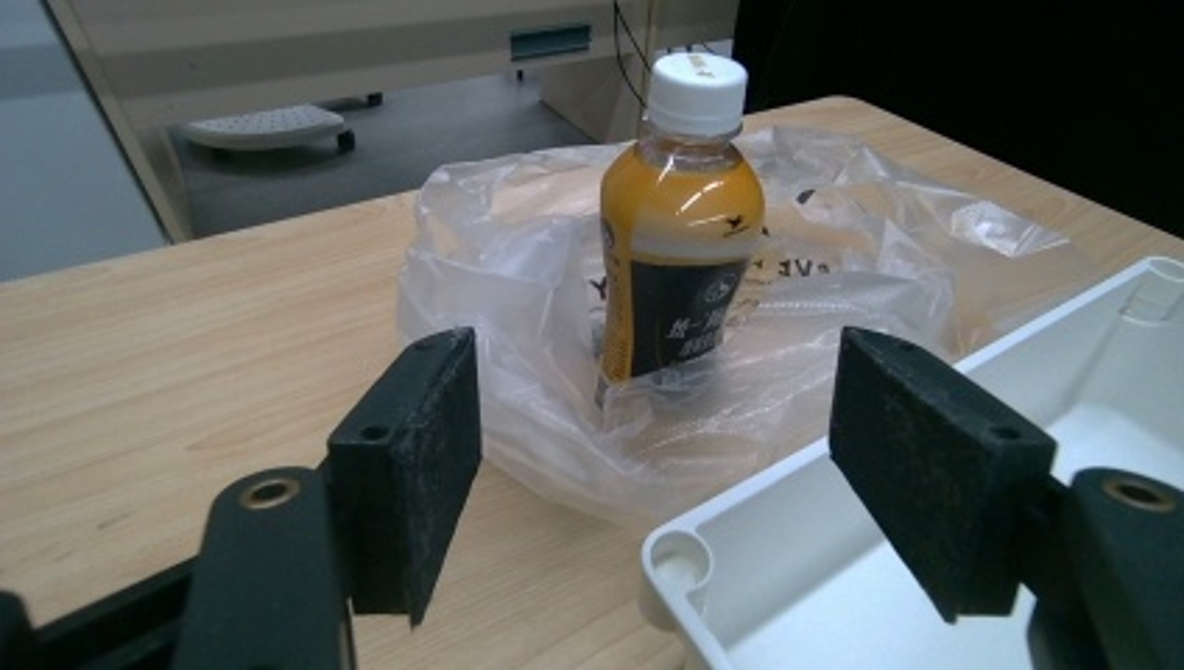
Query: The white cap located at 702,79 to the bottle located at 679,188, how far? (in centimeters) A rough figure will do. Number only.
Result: 3
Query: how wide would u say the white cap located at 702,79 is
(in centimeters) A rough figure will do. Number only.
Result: 3
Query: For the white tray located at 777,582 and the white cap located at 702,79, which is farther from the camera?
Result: white tray
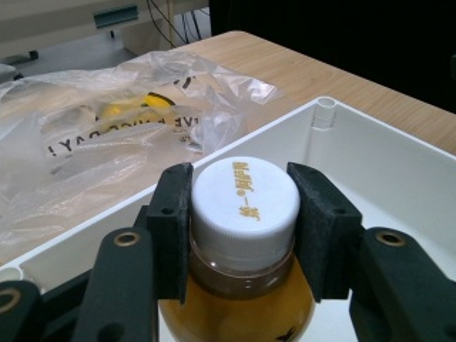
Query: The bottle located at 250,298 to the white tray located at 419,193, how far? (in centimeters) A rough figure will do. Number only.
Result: 23
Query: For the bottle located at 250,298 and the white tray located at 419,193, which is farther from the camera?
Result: white tray
